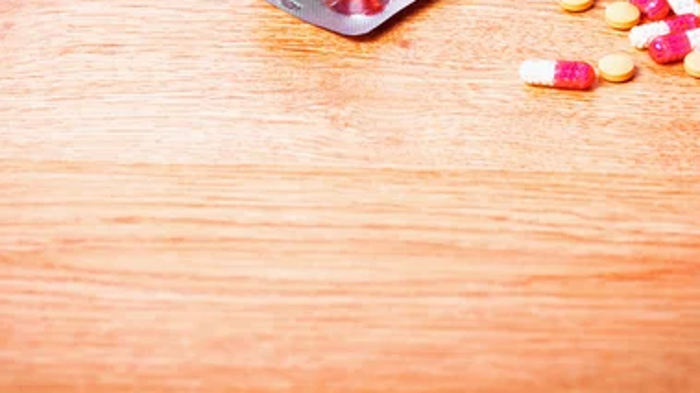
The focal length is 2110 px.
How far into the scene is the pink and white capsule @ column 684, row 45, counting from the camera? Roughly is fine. Around 0.51 metres
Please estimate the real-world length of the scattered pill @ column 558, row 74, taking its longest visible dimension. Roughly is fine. Around 0.02 metres
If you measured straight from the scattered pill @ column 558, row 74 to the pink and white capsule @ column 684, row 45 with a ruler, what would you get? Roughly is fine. Around 0.03 metres
